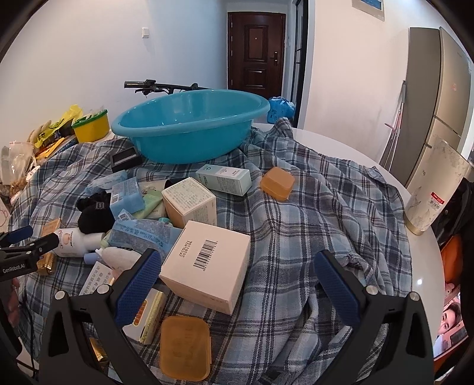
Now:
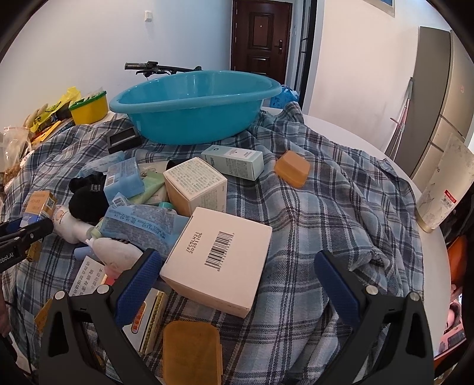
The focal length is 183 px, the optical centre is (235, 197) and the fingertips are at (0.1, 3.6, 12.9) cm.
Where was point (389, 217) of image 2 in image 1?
[375, 223]
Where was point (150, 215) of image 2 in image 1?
[150, 227]
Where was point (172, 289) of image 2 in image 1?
[170, 290]
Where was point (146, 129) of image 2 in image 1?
[146, 149]
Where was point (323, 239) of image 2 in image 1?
[302, 246]
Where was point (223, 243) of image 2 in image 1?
[208, 249]
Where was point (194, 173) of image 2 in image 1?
[187, 191]
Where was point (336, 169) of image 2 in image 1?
[320, 181]
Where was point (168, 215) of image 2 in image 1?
[165, 228]
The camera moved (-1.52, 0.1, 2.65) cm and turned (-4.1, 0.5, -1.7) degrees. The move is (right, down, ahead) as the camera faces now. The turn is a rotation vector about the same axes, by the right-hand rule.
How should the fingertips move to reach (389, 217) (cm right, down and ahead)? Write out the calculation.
Same point in image 1: (375, 223)
Lens distortion: too large to triangulate
Depth ≈ 20.0 cm
Right of the camera ≈ 23.1 cm
Down from the camera ≈ 2.9 cm
From the fingertips = (right, down, depth) - fingertips = (23.1, 2.9, 20.0) - (0.1, 3.6, 12.9) = (23.0, -0.7, 7.1) cm
Would the fingertips close on that exact spot? no
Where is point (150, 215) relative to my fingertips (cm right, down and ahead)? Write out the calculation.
Same point in image 1: (150, 227)
Lens distortion: small
With the camera's turn undone = (150, 227) rotated by (4.1, -0.5, 1.7) degrees = (148, 211)
Shift in y = 211 - 215 = -4 px, too small to triangulate
Depth ≈ 13.4 cm
Right of the camera ≈ -6.8 cm
Down from the camera ≈ 1.4 cm
From the fingertips = (right, down, depth) - fingertips = (-6.8, 1.4, 13.4) - (0.1, 3.6, 12.9) = (-6.9, -2.2, 0.5) cm
Would the fingertips close on that exact spot? no
